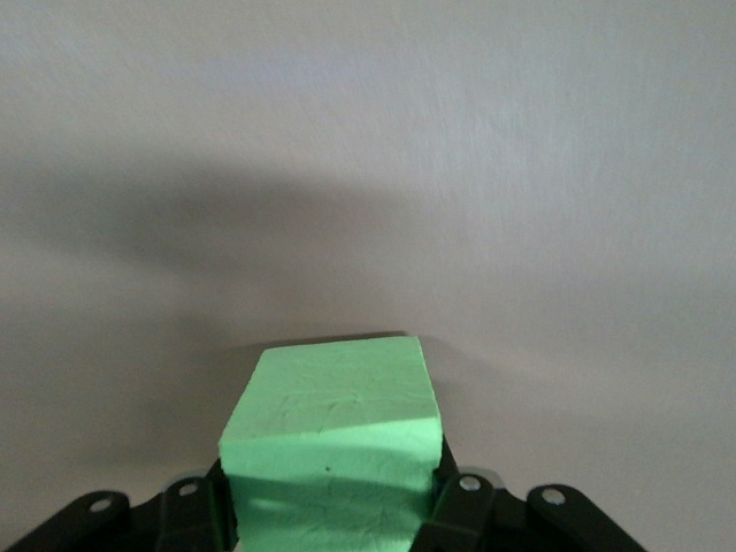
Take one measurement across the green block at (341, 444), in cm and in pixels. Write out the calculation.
Physical size ≈ 5.8 cm
Opposite edges: (220, 444), (441, 444)
Apparent size = 441 − 220 = 221 px
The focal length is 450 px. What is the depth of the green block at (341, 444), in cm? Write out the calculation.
Distance from the camera = focal length × physical size ÷ apparent size = 450 × 5.8 ÷ 221 = 11.8 cm
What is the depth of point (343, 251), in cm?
16.5
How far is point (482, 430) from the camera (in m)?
0.185
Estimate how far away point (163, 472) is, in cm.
18.4
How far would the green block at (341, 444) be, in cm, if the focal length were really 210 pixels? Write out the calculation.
Distance from the camera = focal length × physical size ÷ apparent size = 210 × 5.8 ÷ 221 = 5.5 cm
